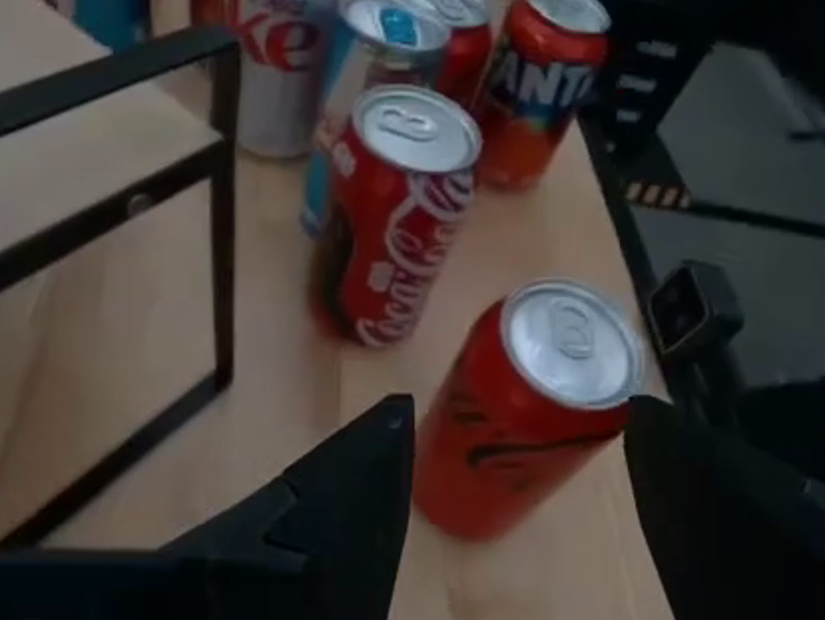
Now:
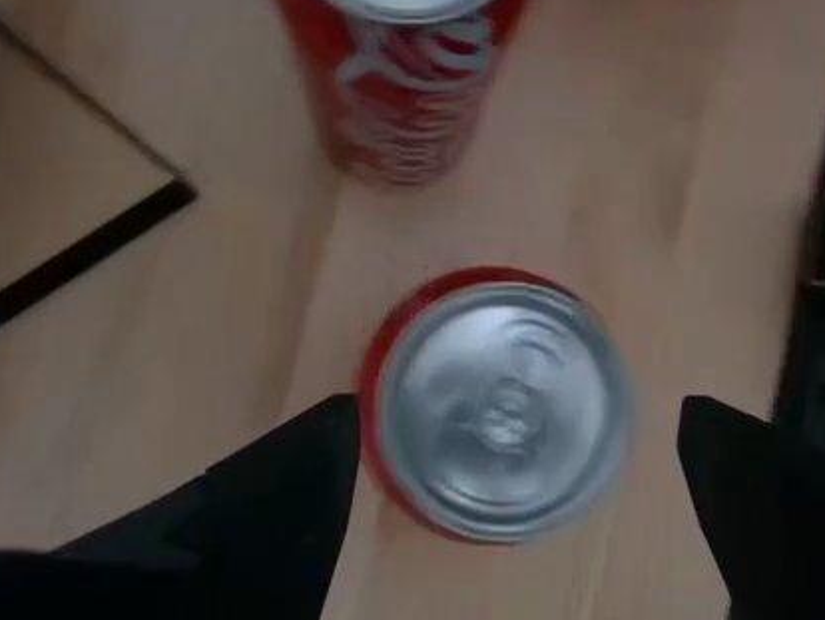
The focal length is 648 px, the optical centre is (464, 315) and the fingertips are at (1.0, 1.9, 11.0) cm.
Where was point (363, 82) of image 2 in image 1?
[408, 218]
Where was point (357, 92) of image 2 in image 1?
[400, 230]
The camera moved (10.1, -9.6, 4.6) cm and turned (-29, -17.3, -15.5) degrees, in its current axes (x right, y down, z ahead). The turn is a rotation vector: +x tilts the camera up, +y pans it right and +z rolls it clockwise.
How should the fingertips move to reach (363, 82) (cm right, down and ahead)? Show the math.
Match in image 1: (408, 218)
Lens distortion: small
Without the rotation = (408, 218) rotated by (29, 17.3, 15.5) degrees = (710, -175)
Disparity in x = 710 − 363 = 347 px
Pixels from centre = 710 − 464 = 246 px
Depth = (focal length × move right − pixels from centre × move ahead) ÷ disparity = (648 × 10.1 − 246 × 4.6) ÷ 347 = (6544.8 − 1131.6) ÷ 347 = 5413.2 ÷ 347 = 15.6 cm
Right of the camera = (x − centre x) × depth ÷ focal length = (363 − 464) × 15.6 ÷ 648 = -2.4 cm
Down from the camera = (y − centre y) × depth ÷ focal length = (82 − 315) × 15.6 ÷ 648 = -5.6 cm
Offset = (right, down, depth) − fingertips = (-2.4, -5.6, 15.6) − (1.0, 1.9, 11.0) = (-3.4, -7.5, 4.6) cm
Between the fingers? no
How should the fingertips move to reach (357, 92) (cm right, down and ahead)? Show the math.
Match in image 1: (400, 230)
Lens distortion: small
Without the rotation = (400, 230) rotated by (29, 17.3, 15.5) degrees = (694, -158)
Disparity in x = 694 − 357 = 337 px
Pixels from centre = 694 − 464 = 230 px
Depth = (focal length × move right − pixels from centre × move ahead) ÷ disparity = (648 × 10.1 − 230 × 4.6) ÷ 337 = (6544.8 − 1058) ÷ 337 = 5486.8 ÷ 337 = 16.3 cm
Right of the camera = (x − centre x) × depth ÷ focal length = (357 − 464) × 16.3 ÷ 648 = -2.7 cm
Down from the camera = (y − centre y) × depth ÷ focal length = (92 − 315) × 16.3 ÷ 648 = -5.6 cm
Offset = (right, down, depth) − fingertips = (-2.7, -5.6, 16.3) − (1.0, 1.9, 11.0) = (-3.7, -7.5, 5.3) cm
Between the fingers? no
